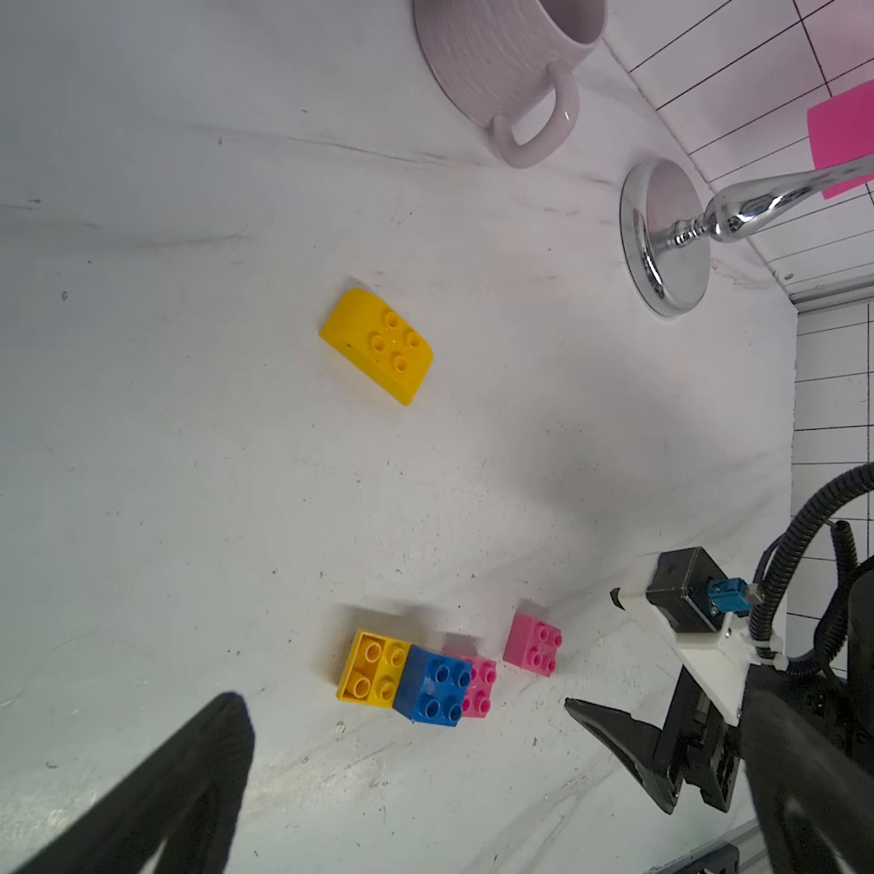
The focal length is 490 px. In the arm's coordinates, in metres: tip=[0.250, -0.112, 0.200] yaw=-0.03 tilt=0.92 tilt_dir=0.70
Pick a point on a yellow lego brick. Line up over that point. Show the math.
Yellow lego brick: at (368, 332)
Spot straight below the gripper: (208, 585)
Offset right in the picture ≈ 0.068 m
Offset up in the picture ≈ 0.121 m
Picture right, in the arm's axes = (cos(yaw), sin(yaw)) = (cos(-0.03), sin(-0.03)) = (1.000, -0.030)
Picture up, in the arm's axes = (-sin(yaw), cos(yaw)) = (0.030, 1.000)
Move = offset right * picture right + offset up * picture up = 0.068 * (1.000, -0.030) + 0.121 * (0.030, 1.000) = (0.072, 0.119) m
Target = tip + move = (0.250, -0.112) + (0.072, 0.119) = (0.322, 0.007) m
Distance to move = sqrt(0.072^2 + 0.119^2) = 0.139 m
Lined up before moving (within 0.02 m)? 0.139 >= 0.02, so no
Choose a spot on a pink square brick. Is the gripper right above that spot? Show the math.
Pink square brick: at (484, 668)
Spot straight below the gripper: (208, 585)
Offset right in the picture ≈ 0.154 m
Offset up in the picture ≈ -0.064 m
Picture right, in the arm's axes = (cos(yaw), sin(yaw)) = (cos(-0.03), sin(-0.03)) = (1.000, -0.030)
Picture up, in the arm's axes = (-sin(yaw), cos(yaw)) = (0.030, 1.000)
Move = offset right * picture right + offset up * picture up = 0.154 * (1.000, -0.030) + (-0.064) * (0.030, 1.000) = (0.152, -0.069) m
Target = tip + move = (0.250, -0.112) + (0.152, -0.069) = (0.402, -0.181) m
Distance to move = sqrt(0.152^2 + (-0.069)^2) = 0.167 m
Lined up (within 0.02 m)? 0.167 >= 0.02, so no
